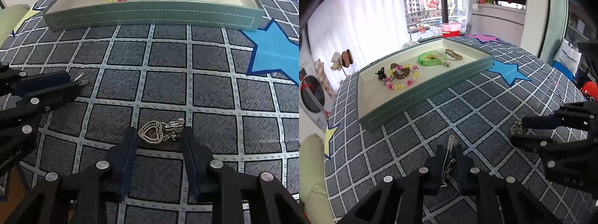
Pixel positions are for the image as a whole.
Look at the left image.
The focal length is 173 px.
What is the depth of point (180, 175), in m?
0.114
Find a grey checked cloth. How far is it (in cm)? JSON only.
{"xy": [162, 77], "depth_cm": 15.8}
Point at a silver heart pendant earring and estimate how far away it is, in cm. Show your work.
Pixel: (160, 132)
Edge pixels: (160, 121), (162, 141)
Apparent size = sqrt((162 - 160)^2 + (141 - 121)^2) = 20 px
True size: about 1.6 cm
Depth = focal length * true size / apparent size = 173 * 1.6 / 20 = 13.8 cm
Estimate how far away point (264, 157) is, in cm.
11.3
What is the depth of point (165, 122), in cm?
13.5
